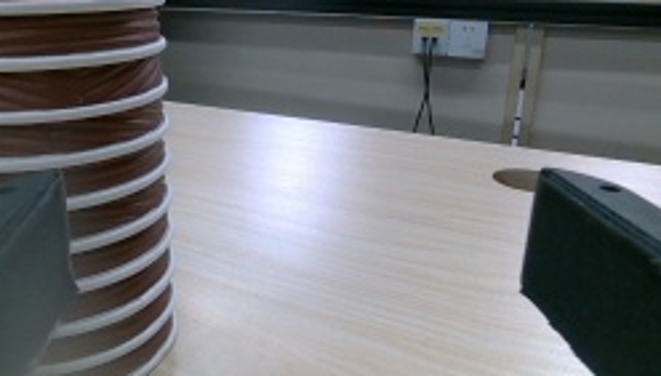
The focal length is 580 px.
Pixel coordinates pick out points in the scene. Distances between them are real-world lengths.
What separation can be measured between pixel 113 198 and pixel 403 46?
4.461 feet

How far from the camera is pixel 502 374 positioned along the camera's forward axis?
21.7 cm

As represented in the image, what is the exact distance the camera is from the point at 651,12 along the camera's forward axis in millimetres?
1198

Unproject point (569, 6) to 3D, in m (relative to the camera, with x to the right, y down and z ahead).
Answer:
(0.483, -0.374, 1.251)

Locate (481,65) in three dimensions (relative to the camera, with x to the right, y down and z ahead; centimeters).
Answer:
(34.5, -28.8, 140.4)

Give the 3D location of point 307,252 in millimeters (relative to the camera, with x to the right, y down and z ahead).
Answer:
(-13, 33, 299)

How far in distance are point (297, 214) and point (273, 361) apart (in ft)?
0.455

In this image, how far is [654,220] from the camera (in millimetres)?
86

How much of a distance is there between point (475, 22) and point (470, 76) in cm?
13.2

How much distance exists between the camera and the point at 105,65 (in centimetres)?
15.8

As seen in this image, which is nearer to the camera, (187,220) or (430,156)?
(187,220)

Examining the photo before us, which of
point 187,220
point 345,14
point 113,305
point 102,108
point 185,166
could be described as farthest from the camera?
point 345,14

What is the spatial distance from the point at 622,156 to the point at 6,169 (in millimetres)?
1393

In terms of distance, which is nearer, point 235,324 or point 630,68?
point 235,324

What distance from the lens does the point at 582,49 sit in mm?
1303

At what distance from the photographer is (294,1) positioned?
148.5 cm

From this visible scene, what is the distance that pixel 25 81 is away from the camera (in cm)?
14.5

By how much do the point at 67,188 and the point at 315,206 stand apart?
0.685ft

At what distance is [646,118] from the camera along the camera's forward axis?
1.299 meters

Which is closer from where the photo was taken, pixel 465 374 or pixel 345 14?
pixel 465 374

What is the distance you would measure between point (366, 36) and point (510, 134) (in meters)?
0.423

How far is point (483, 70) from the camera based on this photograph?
1.407 meters

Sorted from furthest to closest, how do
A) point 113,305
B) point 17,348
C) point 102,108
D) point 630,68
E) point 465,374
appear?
1. point 630,68
2. point 465,374
3. point 113,305
4. point 102,108
5. point 17,348
